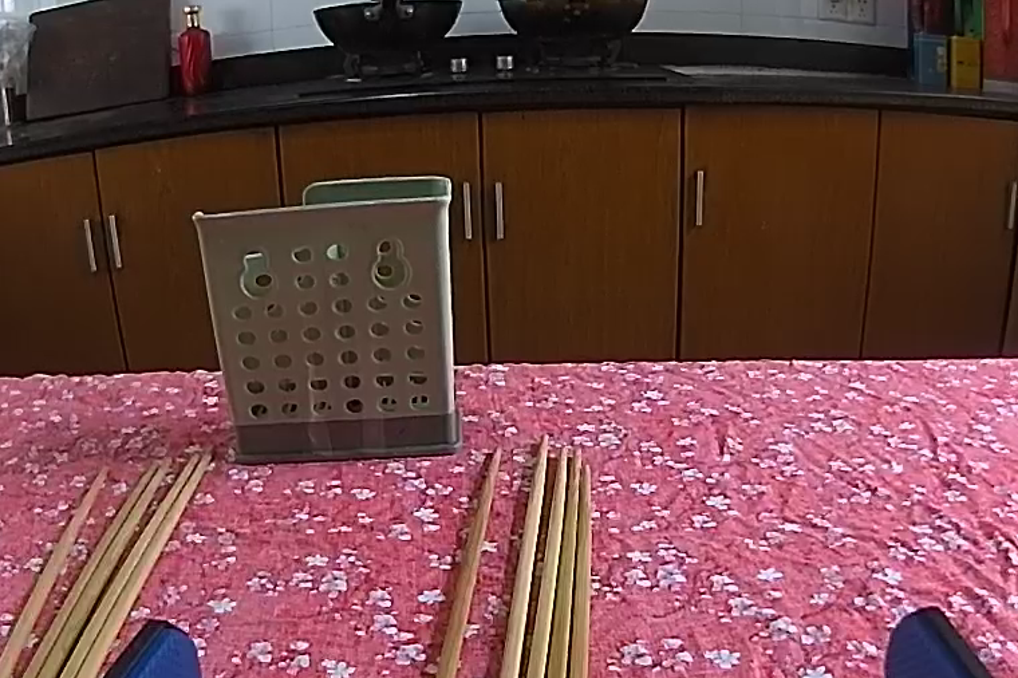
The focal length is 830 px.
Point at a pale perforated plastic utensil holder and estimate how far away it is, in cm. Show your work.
Pixel: (327, 292)
Edge pixels: (215, 325), (451, 314)
Size in the image = sqrt((451 - 215)^2 + (325 - 314)^2) = 236 px
Real size ≈ 12.3 cm
Distance from the camera = focal length * real size / size in the image = 830 * 12.3 / 236 = 43.3 cm
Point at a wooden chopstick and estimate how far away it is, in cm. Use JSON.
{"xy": [476, 533], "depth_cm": 36.3}
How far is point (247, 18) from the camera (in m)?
1.780
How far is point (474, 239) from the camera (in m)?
1.499
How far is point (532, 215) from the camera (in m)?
1.491
